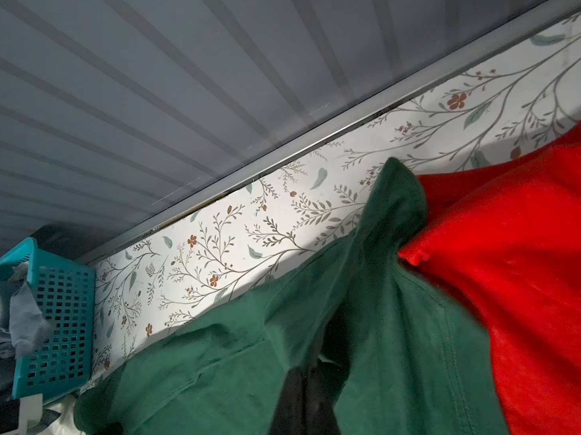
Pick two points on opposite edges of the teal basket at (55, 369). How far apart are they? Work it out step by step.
True size ≈ 24.2 cm
Opposite edges: (22, 241), (72, 390)
Apparent size = √((72 - 22)² + (390 - 241)²) = 157 px
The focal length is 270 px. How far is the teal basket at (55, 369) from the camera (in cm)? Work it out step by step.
Depth = focal length · true size / apparent size = 270 · 24.2 / 157 = 41.6 cm
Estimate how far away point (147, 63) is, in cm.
23.9
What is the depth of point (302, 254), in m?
0.305
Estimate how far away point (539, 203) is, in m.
0.178
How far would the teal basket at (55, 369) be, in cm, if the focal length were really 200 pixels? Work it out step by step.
Depth = focal length · true size / apparent size = 200 · 24.2 / 157 = 30.8 cm
